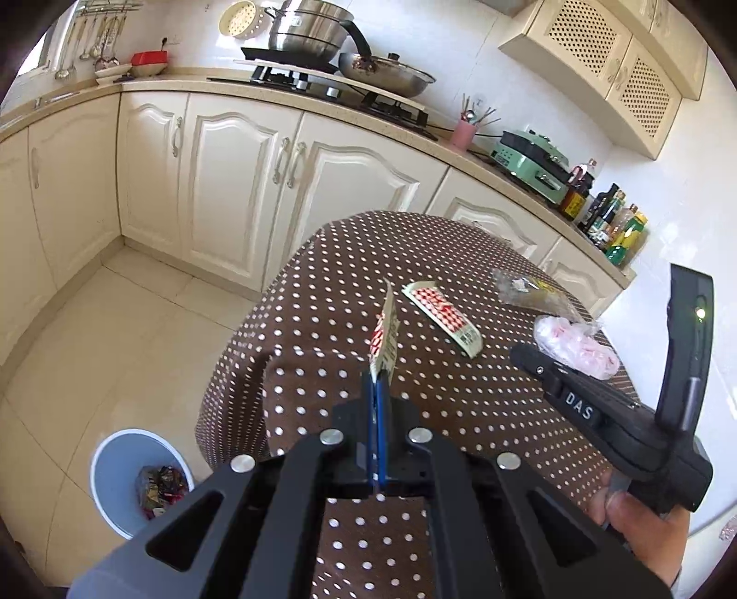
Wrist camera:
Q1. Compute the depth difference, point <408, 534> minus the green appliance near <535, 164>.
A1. -59.4 cm

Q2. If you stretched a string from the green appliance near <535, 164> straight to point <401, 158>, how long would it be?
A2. 44.7 cm

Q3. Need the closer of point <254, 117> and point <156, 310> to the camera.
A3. point <254, 117>

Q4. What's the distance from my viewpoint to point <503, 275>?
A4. 33.8 cm

